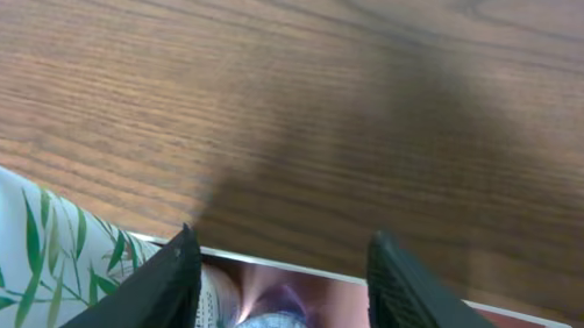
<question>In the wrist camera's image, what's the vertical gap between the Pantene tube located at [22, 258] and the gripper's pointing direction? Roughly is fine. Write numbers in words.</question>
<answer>One inch up</answer>
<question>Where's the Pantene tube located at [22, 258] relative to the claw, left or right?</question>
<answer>Left</answer>
